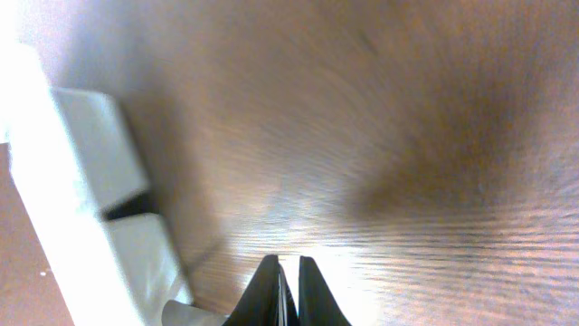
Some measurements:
Looking through the camera, point (132,232) is about 21.5 cm away.
Measured in 3D, the distance from point (100,155) to point (340,267) is 18.5 cm.
In the real scene, point (366,161) and point (443,159) are separated by 2.4 cm, point to point.
